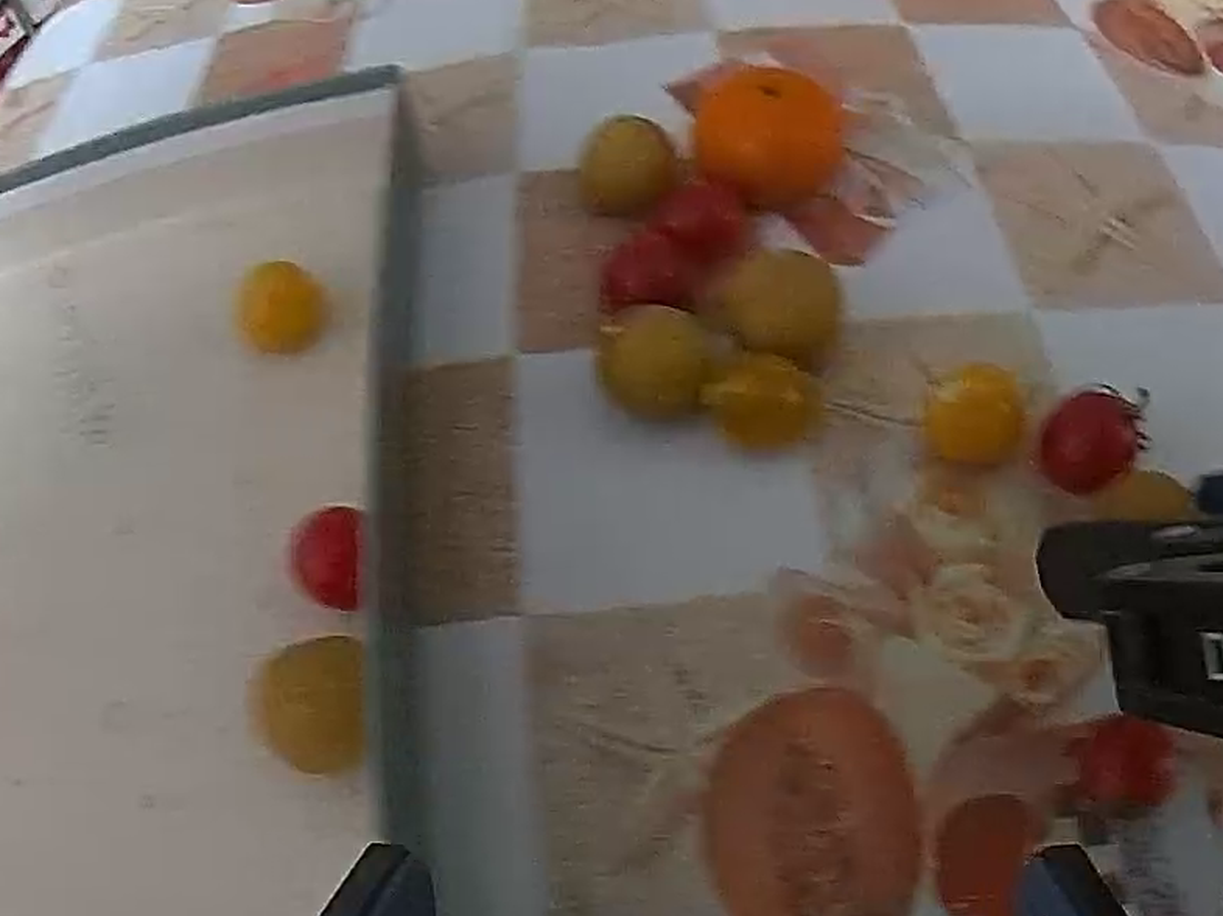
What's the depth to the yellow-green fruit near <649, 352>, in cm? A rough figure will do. Approximately 19 cm.
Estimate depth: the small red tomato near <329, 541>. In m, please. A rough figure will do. 0.18 m from the camera.
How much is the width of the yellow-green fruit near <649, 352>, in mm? That'd be about 24 mm.
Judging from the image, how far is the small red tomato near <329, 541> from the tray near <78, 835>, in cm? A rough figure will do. I get 9 cm.
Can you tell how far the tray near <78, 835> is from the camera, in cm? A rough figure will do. Its depth is about 16 cm.
